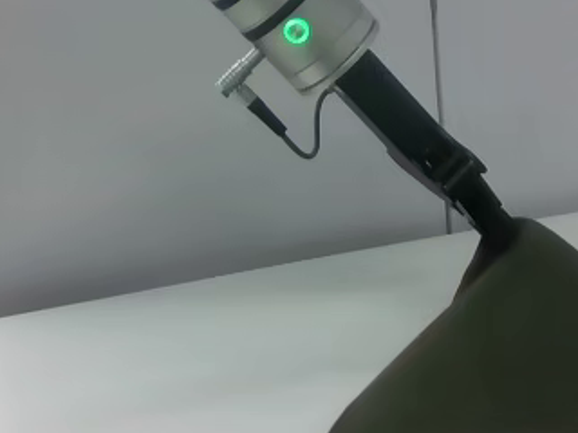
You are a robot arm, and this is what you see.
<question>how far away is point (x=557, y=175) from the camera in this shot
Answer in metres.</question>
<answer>The camera sees point (x=557, y=175) at a depth of 0.94 metres.</answer>
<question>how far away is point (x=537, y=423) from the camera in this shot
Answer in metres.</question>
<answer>The camera sees point (x=537, y=423) at a depth of 0.58 metres.</answer>
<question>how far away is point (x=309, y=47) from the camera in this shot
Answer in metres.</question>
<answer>The camera sees point (x=309, y=47) at a depth of 0.57 metres.</answer>
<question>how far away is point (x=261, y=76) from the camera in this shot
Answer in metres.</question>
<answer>The camera sees point (x=261, y=76) at a depth of 0.85 metres.</answer>
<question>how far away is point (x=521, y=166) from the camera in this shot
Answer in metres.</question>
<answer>The camera sees point (x=521, y=166) at a depth of 0.93 metres.</answer>
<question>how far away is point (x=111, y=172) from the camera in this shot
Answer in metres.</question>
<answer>The camera sees point (x=111, y=172) at a depth of 0.84 metres.</answer>
